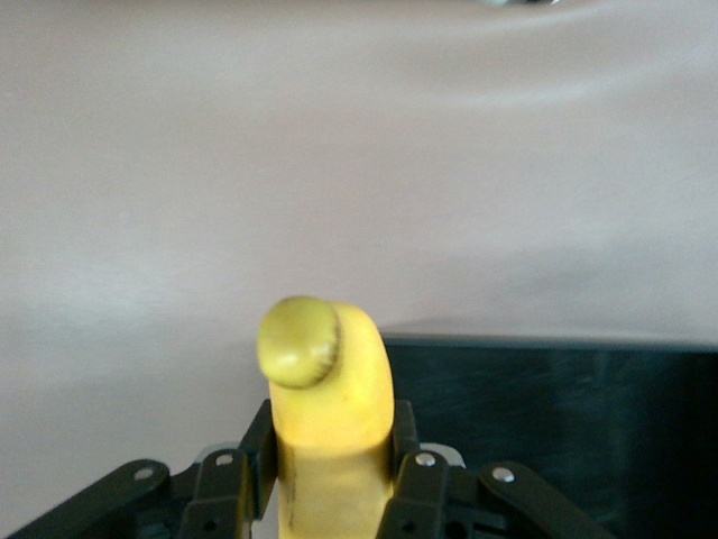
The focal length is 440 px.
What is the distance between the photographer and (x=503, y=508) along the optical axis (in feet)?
0.329

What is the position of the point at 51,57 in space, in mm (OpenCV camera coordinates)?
(-241, -168, 334)

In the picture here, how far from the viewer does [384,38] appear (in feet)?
1.146

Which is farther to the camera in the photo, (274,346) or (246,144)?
(246,144)

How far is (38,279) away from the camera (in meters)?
0.330

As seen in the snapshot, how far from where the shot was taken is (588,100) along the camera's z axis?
0.358m

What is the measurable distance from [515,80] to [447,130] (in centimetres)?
7.2

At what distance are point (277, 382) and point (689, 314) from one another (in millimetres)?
381

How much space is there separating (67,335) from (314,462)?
290mm

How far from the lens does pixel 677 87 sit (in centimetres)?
36.3

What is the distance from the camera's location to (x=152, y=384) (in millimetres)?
333

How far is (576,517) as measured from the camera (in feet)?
0.309

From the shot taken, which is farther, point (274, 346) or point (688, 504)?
point (688, 504)

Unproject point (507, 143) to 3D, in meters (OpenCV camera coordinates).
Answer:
(0.118, -0.107, 0.353)

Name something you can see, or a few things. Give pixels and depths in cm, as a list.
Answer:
- banana (328,409): 12.4 cm
- tray (561,426): 34.3 cm

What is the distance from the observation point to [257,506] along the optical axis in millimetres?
124

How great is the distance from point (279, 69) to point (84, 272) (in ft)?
0.720

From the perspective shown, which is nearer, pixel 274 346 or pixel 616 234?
pixel 274 346
